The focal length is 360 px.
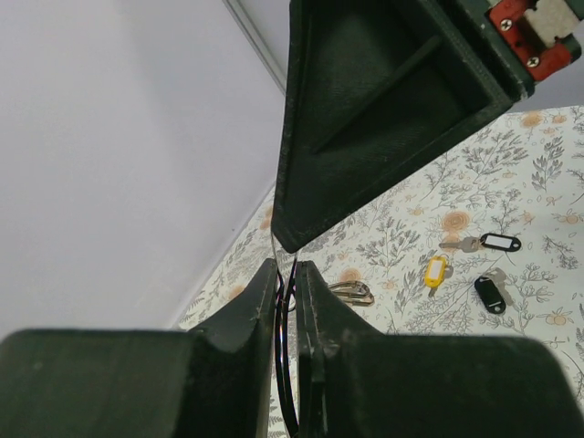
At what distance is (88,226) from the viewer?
0.626 metres

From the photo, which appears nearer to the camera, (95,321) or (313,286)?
(313,286)

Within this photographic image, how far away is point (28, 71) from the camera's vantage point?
548 millimetres

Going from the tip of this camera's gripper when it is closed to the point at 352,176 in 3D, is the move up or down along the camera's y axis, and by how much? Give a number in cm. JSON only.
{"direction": "up", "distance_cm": 3.3}

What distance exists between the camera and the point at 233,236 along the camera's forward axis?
2.763 ft

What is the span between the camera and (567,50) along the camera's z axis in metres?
0.075

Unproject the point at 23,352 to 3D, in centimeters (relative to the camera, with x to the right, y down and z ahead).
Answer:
(-2.5, 1.2, 3.2)

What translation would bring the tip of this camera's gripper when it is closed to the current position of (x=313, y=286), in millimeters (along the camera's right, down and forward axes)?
(10, 1, -41)

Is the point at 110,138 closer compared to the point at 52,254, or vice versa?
the point at 52,254

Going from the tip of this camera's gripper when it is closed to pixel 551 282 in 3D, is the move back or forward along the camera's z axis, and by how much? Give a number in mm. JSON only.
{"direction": "forward", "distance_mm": 254}

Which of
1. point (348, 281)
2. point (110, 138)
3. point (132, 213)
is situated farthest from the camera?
point (132, 213)

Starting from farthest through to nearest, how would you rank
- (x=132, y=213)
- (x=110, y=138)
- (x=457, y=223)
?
(x=132, y=213), (x=110, y=138), (x=457, y=223)

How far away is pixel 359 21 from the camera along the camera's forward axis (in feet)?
0.327

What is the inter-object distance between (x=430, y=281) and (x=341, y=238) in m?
0.189

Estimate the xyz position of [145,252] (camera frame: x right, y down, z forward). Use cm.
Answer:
(-29.6, 5.6, 70.4)

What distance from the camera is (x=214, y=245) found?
2.674 feet

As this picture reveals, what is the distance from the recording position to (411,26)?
9.5 cm

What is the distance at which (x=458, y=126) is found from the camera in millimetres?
94

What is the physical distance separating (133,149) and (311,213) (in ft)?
2.117

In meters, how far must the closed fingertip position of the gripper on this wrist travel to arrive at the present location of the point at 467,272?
0.395

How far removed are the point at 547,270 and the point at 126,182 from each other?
0.676 metres

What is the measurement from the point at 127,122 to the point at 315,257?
0.429 meters

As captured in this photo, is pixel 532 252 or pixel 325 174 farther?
pixel 532 252

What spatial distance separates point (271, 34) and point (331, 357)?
893mm

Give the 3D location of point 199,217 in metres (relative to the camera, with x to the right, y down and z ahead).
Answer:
(-0.209, -0.014, 0.781)

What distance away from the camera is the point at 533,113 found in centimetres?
57.8

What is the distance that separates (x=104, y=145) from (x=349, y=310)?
667 millimetres
